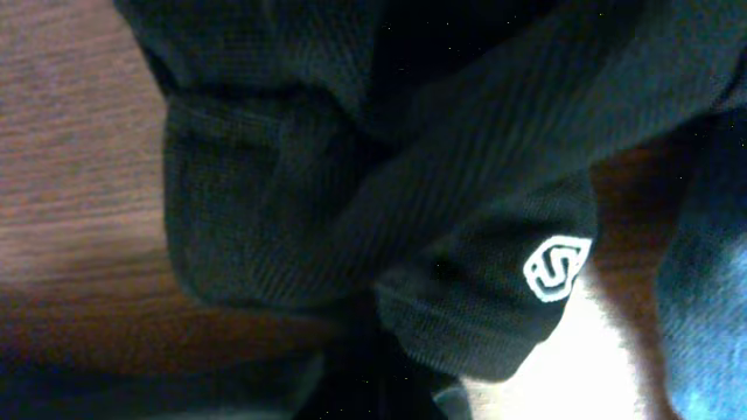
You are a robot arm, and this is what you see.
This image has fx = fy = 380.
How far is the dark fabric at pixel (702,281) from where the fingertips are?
0.071 meters
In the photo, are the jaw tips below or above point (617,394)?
above
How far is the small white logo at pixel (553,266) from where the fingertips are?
0.048 meters
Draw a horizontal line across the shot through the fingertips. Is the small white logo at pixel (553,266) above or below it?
above
